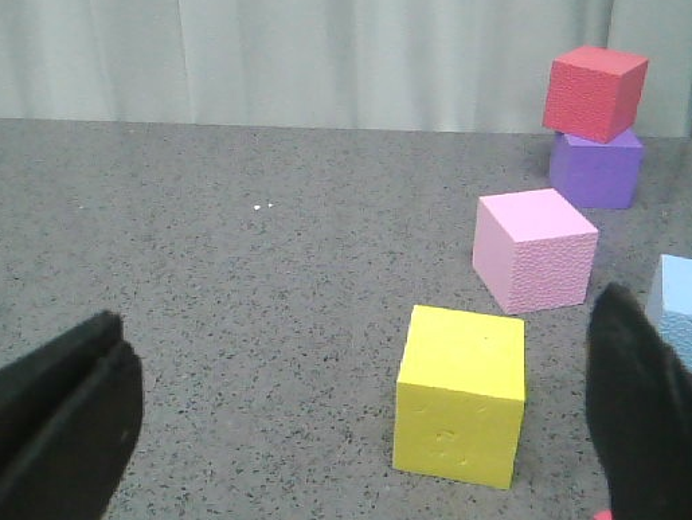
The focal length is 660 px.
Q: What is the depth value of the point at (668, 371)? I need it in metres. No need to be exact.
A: 0.08 metres.
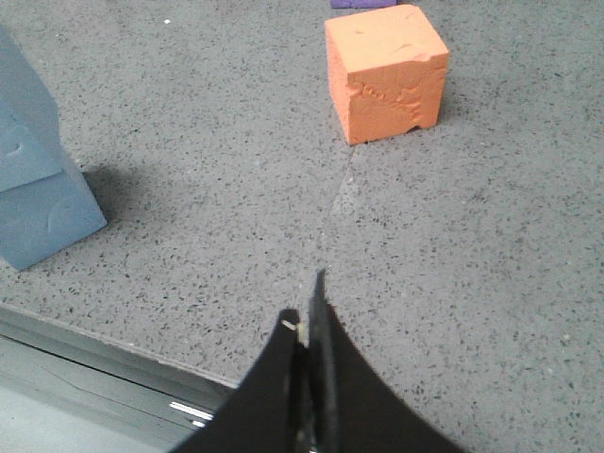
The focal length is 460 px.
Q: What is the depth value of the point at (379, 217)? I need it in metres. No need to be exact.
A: 0.28 metres.
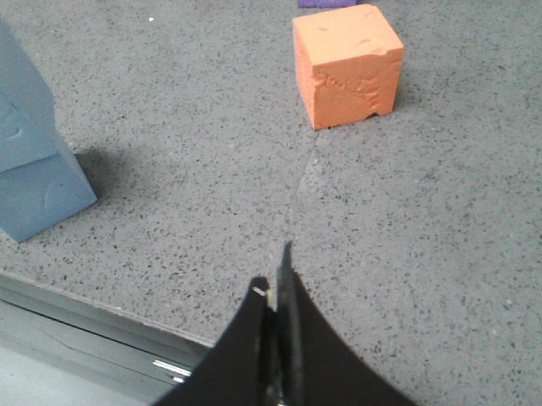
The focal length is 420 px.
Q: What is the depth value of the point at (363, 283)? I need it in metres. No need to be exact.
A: 0.24 metres.
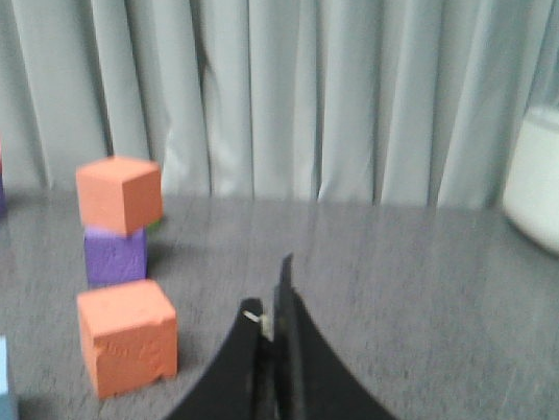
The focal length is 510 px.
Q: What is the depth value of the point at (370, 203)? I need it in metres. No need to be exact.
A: 0.81 metres.
